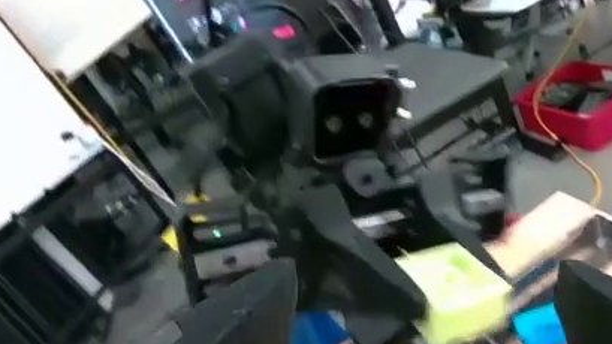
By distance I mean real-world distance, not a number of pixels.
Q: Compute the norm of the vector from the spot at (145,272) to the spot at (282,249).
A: 332 cm.
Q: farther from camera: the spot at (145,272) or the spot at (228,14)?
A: The spot at (145,272).
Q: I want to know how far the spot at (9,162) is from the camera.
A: 247 cm.
